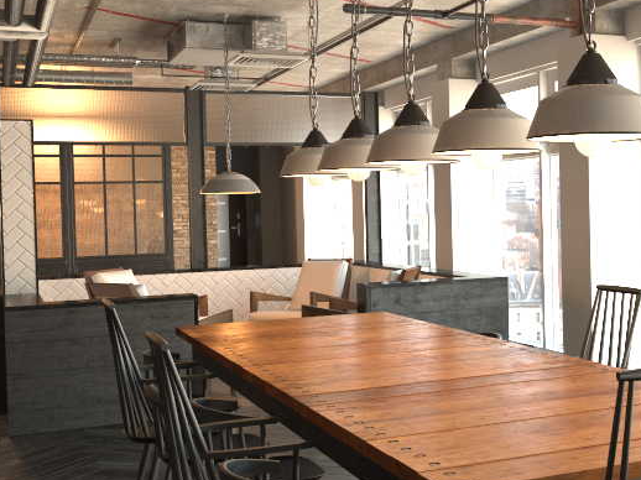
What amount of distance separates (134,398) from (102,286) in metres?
3.58

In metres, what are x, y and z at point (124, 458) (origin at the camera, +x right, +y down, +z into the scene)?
(-1.07, 1.24, 6.25)

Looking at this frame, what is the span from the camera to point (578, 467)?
2258 millimetres

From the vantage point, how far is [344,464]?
301 cm

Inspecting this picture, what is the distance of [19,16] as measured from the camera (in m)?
7.31

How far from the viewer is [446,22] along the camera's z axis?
9.51 m

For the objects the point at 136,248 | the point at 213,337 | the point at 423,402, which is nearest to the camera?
the point at 423,402

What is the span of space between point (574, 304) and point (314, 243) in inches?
320

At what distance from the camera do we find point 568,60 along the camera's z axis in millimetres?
7772

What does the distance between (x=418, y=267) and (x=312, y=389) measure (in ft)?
17.1

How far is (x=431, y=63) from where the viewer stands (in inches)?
424

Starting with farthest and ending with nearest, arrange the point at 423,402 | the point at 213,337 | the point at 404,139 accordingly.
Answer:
the point at 213,337, the point at 404,139, the point at 423,402

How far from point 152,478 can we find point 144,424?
23 centimetres

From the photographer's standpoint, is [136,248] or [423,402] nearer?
[423,402]

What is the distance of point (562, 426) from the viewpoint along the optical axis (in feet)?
8.81

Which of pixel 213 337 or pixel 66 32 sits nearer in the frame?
pixel 213 337

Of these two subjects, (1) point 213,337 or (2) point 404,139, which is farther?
(1) point 213,337

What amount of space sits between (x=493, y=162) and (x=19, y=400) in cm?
472

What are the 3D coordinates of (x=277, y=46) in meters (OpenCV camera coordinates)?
(-0.34, -1.70, 9.29)

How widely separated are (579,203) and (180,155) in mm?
9595

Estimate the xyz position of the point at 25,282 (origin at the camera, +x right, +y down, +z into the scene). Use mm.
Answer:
(-2104, 313, 8238)

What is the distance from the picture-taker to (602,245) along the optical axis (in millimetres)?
7574

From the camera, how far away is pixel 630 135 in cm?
274
